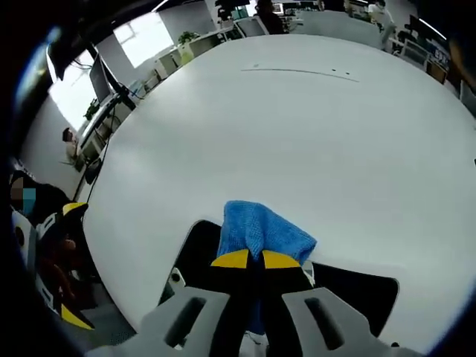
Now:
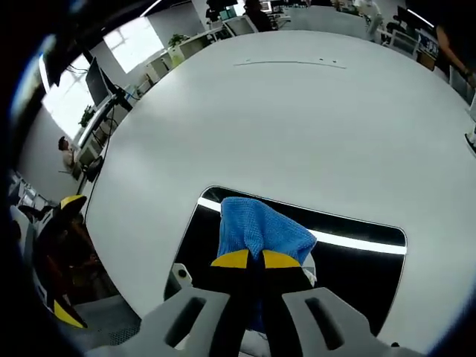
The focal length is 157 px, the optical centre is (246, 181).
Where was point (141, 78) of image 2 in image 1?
[149, 73]
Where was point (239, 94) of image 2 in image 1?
[243, 103]
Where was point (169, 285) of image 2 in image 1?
[164, 294]
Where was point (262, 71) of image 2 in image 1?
[269, 78]
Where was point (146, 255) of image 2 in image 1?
[144, 263]
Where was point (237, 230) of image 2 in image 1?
moved
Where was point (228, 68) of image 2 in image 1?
[234, 73]
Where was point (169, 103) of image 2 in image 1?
[172, 106]
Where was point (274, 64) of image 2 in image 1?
[281, 71]
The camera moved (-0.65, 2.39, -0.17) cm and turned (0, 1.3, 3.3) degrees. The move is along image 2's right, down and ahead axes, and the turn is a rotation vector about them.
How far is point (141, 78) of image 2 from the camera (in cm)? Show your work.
Match in image 1: (149, 73)
Lens distortion: too large to triangulate
Depth ≈ 318.5 cm
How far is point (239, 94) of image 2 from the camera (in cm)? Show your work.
Match in image 1: (243, 103)
Lens distortion: too large to triangulate
Depth ≈ 26.2 cm
